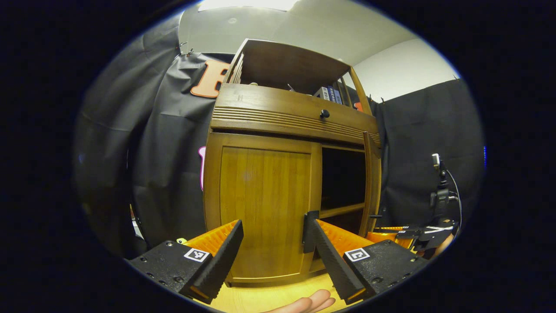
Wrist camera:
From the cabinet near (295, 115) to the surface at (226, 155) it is nineteen centimetres.
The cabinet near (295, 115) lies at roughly thirty-two centimetres from the camera.
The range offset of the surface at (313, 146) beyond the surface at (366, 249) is twenty-six centimetres.
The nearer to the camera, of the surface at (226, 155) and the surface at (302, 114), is the surface at (226, 155).
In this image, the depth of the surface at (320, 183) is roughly thirty-two centimetres.
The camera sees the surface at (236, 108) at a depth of twenty-eight centimetres.
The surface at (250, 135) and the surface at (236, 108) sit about eight centimetres from each other.
